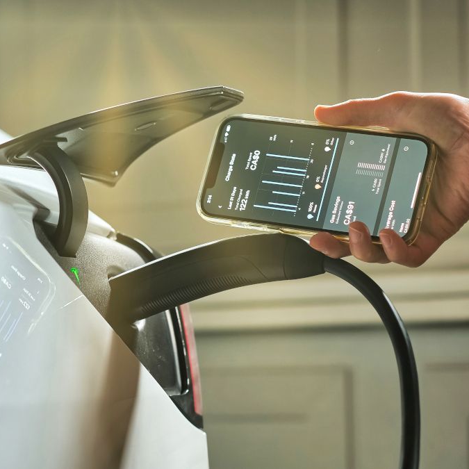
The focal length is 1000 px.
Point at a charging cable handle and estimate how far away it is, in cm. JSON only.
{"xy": [211, 273], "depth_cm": 67.2}
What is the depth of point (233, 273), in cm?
66.8
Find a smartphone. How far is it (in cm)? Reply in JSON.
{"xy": [315, 178], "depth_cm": 69.9}
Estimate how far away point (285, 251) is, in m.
0.660
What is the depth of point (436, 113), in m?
0.772
